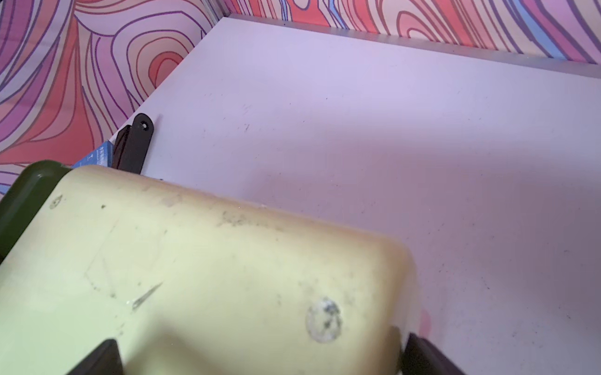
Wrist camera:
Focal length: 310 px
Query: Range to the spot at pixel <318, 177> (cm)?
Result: 39.5
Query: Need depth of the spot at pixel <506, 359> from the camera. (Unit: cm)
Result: 25.5
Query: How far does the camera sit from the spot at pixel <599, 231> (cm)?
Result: 28.0
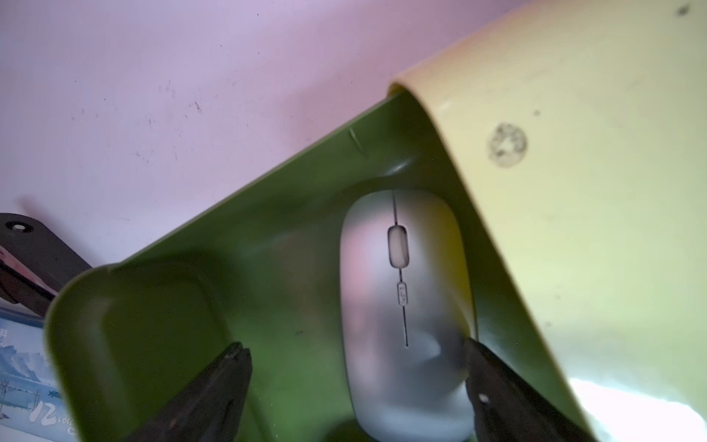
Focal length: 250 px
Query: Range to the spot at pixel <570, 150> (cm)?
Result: 5.6
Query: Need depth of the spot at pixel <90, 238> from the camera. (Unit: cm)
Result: 28.1
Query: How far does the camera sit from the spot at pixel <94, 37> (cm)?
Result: 29.9
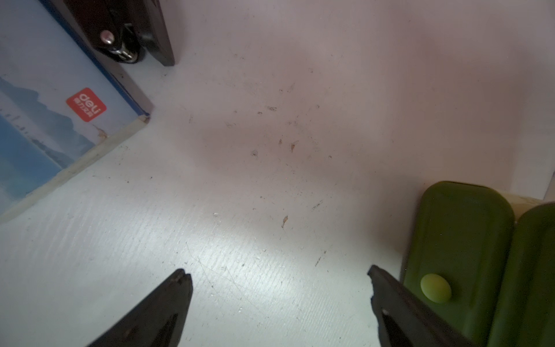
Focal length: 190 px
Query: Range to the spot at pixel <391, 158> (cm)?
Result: 20.9
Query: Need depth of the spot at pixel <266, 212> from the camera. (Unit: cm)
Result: 16.9
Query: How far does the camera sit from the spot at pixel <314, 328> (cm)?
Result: 20.0
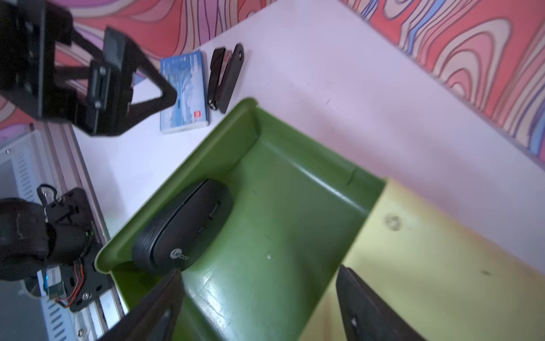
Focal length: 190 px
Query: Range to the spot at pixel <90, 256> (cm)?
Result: 33.3
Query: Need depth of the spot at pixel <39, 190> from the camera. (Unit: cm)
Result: 36.0
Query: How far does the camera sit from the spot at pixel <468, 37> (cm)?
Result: 35.6
